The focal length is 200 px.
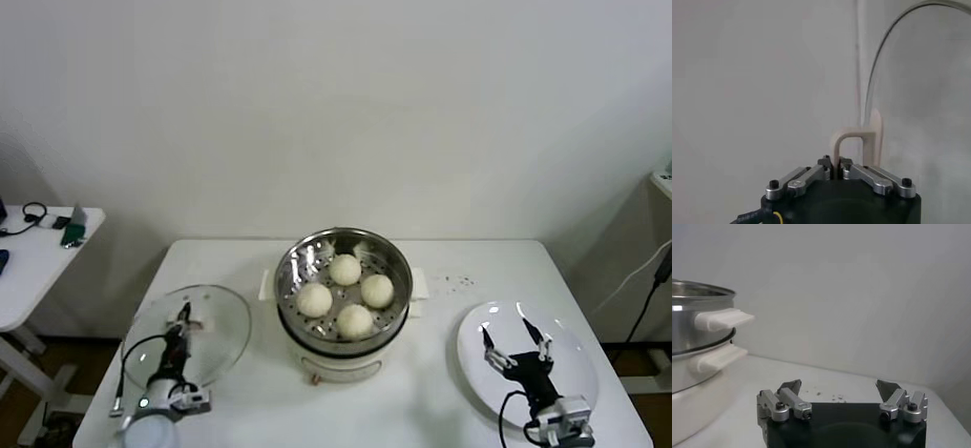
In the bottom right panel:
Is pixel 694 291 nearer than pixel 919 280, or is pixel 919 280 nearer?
pixel 694 291

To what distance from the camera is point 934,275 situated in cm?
51.8

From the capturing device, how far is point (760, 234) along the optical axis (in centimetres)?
57.3

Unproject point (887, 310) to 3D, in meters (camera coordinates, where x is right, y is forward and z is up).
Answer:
(0.189, 0.562, 0.072)

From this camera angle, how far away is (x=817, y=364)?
63.8 centimetres

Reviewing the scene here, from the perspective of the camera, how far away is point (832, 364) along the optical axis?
630 millimetres

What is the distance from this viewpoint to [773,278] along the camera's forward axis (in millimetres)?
596

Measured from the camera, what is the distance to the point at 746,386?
0.488 metres

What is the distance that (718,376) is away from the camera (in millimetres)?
349

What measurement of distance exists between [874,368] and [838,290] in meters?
0.262

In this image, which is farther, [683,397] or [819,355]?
[819,355]

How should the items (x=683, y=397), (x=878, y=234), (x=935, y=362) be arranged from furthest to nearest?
(x=935, y=362), (x=878, y=234), (x=683, y=397)

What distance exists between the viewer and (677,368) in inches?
10.52

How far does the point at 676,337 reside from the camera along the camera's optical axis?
254mm

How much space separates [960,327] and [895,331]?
177 millimetres

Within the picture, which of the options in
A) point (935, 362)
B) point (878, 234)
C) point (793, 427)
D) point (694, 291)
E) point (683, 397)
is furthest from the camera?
point (935, 362)

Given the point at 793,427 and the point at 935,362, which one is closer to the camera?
the point at 793,427

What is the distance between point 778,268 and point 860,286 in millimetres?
244

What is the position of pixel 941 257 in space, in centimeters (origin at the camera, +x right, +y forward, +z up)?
(31.6, 50.5, 20.6)

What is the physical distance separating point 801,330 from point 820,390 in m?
0.197

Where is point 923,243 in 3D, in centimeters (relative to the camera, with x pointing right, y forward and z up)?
(26.6, 50.4, 24.1)

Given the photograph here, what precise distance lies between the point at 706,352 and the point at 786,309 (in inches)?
13.29

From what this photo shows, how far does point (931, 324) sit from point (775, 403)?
1.756 ft
